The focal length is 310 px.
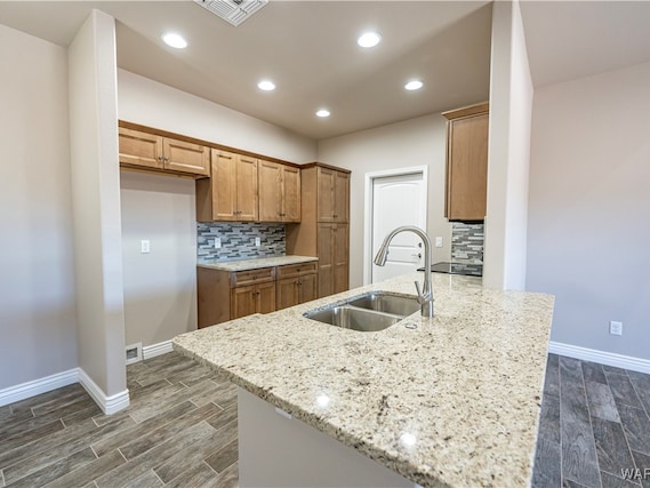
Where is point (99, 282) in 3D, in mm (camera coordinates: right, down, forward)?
(-1531, 263, 2071)

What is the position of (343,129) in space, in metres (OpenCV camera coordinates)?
(0.26, -1.63, 4.40)

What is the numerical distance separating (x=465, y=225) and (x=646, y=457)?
2224 millimetres

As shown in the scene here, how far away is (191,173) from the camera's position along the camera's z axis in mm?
3007

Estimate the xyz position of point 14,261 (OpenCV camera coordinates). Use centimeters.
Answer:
(-223, 12, 218)

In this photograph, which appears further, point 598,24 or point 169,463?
point 598,24

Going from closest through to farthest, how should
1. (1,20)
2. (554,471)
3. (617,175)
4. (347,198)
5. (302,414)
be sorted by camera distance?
(302,414)
(554,471)
(1,20)
(617,175)
(347,198)

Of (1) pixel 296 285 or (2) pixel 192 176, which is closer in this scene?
(2) pixel 192 176

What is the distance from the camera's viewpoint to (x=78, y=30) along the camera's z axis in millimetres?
2151

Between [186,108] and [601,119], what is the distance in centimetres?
401

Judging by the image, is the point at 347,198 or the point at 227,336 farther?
the point at 347,198

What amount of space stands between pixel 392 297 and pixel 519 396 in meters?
1.12

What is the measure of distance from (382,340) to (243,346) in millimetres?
482

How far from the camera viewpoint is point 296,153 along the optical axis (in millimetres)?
4598

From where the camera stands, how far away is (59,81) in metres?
2.34

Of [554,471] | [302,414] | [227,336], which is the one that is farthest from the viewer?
[554,471]

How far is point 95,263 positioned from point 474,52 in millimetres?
3243

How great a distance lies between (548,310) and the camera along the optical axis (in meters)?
1.49

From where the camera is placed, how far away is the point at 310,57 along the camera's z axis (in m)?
2.51

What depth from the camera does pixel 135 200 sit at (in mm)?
2848

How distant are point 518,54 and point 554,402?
2454mm

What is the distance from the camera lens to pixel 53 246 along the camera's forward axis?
235cm

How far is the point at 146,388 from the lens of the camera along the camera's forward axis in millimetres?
2419
